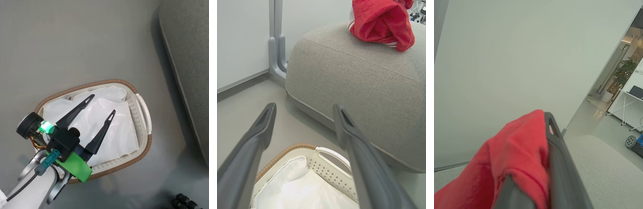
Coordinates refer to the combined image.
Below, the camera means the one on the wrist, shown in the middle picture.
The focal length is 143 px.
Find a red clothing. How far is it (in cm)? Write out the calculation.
Pixel: (381, 26)
Edges: (348, 25), (410, 25)
Span in the image = 410 − 348 = 62 px
True span ≈ 15.2 cm
Distance = focal length × true span ÷ span in the image = 143 × 15.2 ÷ 62 = 35.1 cm
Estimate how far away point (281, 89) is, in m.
0.70
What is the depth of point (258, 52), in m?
0.61
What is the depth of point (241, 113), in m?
0.54
